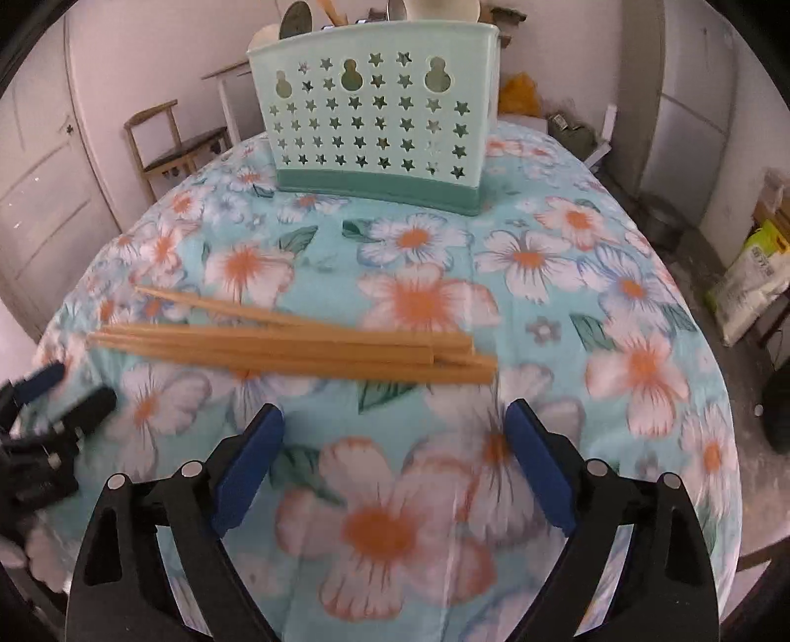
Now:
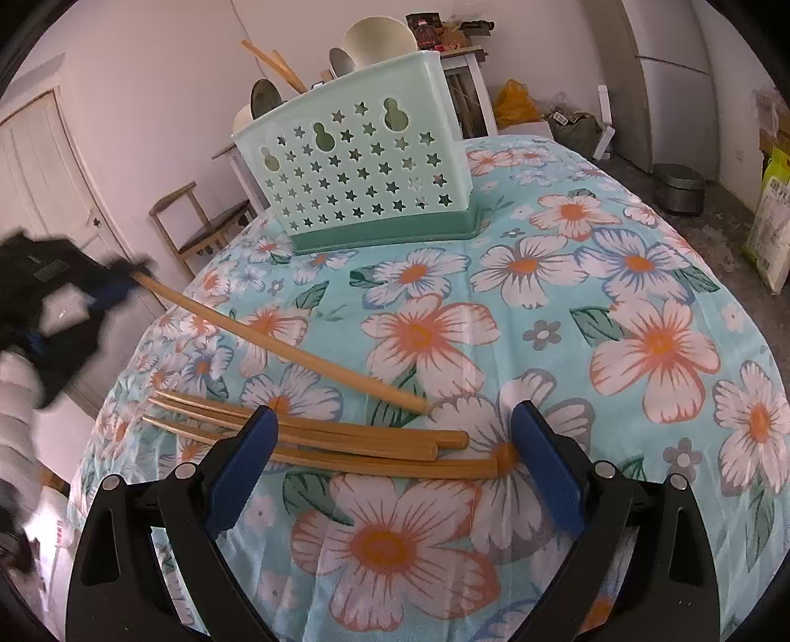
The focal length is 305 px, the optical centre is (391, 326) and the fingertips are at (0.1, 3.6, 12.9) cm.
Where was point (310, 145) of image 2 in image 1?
[334, 81]
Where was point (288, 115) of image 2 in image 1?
[320, 43]
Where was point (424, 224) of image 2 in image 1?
[428, 190]
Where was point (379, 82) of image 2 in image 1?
[434, 38]
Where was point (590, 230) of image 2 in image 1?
[594, 243]
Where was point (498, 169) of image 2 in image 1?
[507, 156]
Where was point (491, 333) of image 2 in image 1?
[493, 317]
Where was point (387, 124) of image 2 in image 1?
[426, 81]
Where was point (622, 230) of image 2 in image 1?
[622, 252]
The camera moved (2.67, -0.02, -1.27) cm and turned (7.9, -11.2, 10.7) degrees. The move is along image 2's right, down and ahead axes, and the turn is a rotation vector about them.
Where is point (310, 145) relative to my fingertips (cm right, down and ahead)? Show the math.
Same point in image 1: (334, 81)
Lens distortion: too large to triangulate
Depth: about 19.7 cm
Right of the camera: about -6.2 cm
Down from the camera: about -13.8 cm
Offset = (right, down, depth) - fingertips = (-6.2, -13.8, 19.7) - (0.1, 3.6, 12.9) = (-6.3, -17.4, 6.8) cm
Between the fingers? no
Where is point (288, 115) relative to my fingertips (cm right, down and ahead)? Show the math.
Same point in image 1: (320, 43)
Lens distortion: too large to triangulate
Depth: about 17.8 cm
Right of the camera: about -7.7 cm
Down from the camera: about -15.8 cm
Offset = (right, down, depth) - fingertips = (-7.7, -15.8, 17.8) - (0.1, 3.6, 12.9) = (-7.8, -19.4, 4.9) cm
Between the fingers? no
